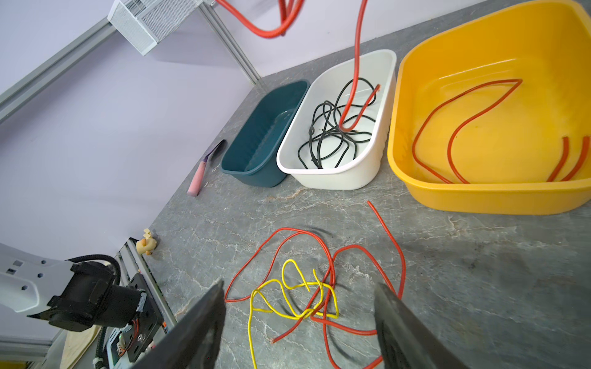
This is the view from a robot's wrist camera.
### Is the claim 'the orange-yellow plastic tub @ (530, 41) is not on the left side of the photo' correct?
yes

### Turn this picture through a half turn: is the orange-yellow plastic tub @ (530, 41) then on the right or left of it?
left

